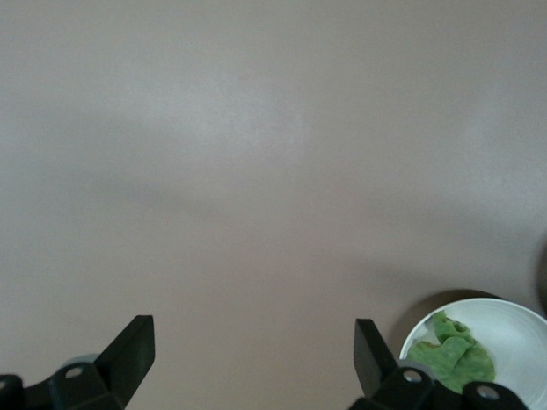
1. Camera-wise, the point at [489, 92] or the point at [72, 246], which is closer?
Pretty sure it's the point at [489, 92].
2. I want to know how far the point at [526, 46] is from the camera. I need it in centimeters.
I'd estimate 38.6 cm.
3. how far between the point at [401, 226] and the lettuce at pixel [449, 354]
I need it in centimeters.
~16.8 cm
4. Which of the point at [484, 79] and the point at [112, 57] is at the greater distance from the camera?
The more distant is the point at [112, 57].
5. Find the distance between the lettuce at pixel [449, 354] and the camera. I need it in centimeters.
The camera is 41.8 cm from the lettuce at pixel [449, 354].
